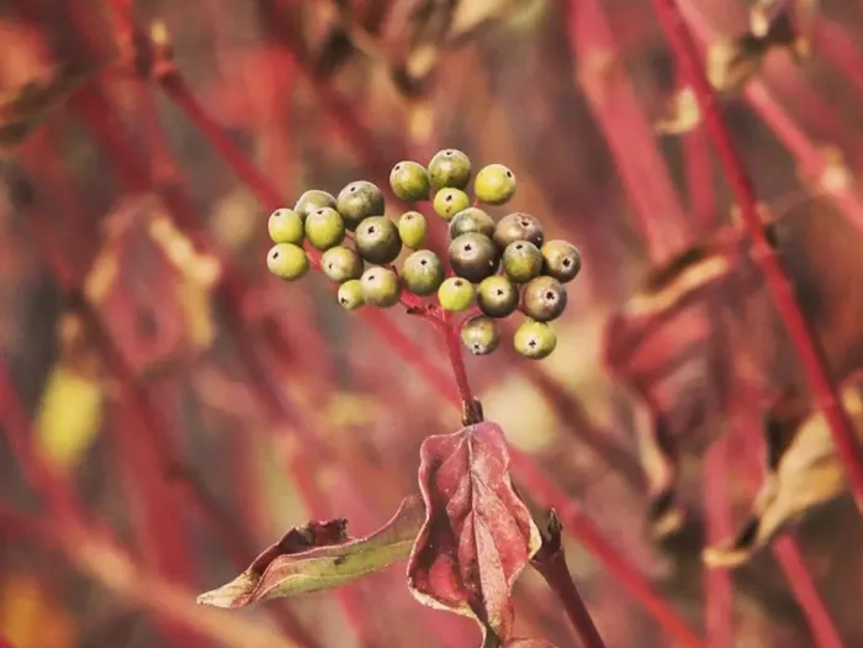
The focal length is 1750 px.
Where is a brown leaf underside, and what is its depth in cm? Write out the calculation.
Location: (470, 528)
Opposite edges: (465, 427), (487, 644)
Size in the image = √((487 - 465)² + (644 - 427)²) = 218 px
Physical size ≈ 3.2 cm
Depth = focal length × physical size / size in the image = 1750 × 3.2 / 218 = 25.7 cm
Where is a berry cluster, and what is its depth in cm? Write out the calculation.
Location: (474, 249)
Opposite edges: (271, 214), (570, 279)
Size in the image = √((570 - 271)² + (279 - 214)²) = 306 px
Physical size ≈ 4.6 cm
Depth = focal length × physical size / size in the image = 1750 × 4.6 / 306 = 26.3 cm
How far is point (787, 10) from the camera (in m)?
0.374
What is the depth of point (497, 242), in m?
0.262
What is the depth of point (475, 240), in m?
0.257
